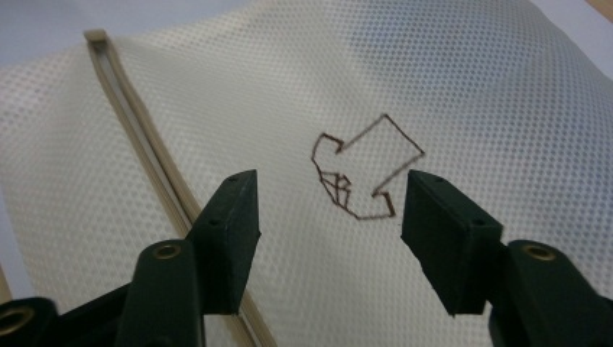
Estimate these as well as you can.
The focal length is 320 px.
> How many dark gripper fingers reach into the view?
Two dark gripper fingers reach into the view.
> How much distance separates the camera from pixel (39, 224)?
15.7 cm
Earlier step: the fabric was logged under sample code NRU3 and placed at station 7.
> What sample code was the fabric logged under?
The fabric was logged under sample code NRU3.
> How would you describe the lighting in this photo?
The lighting is rather dim and soft, with no harsh glare.
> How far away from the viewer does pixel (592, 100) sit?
18.5 cm
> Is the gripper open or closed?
It is open.
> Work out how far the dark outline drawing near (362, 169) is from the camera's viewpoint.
18.8 cm
